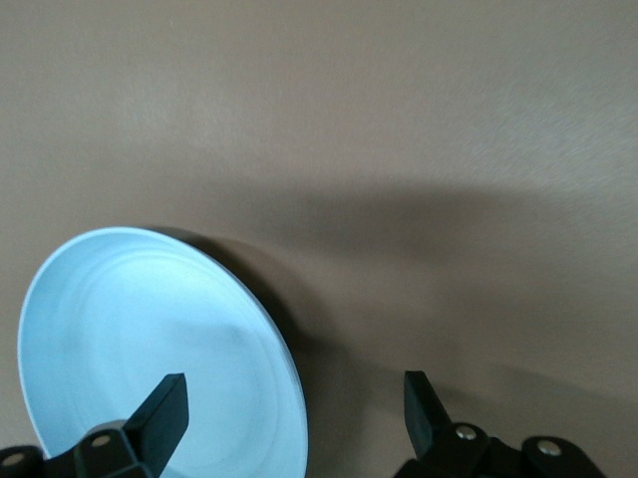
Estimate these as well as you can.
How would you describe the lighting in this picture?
It's fairly dim and uneven, with soft shadows falling across the surface.
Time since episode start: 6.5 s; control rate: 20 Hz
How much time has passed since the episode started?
6.5 s
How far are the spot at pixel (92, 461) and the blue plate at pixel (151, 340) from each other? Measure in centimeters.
15 centimeters.
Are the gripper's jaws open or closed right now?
The gripper is open, with a wide gap between its two black fingers.
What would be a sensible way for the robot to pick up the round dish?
Grip it gently by the rim.
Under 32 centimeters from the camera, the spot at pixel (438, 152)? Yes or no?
Yes.
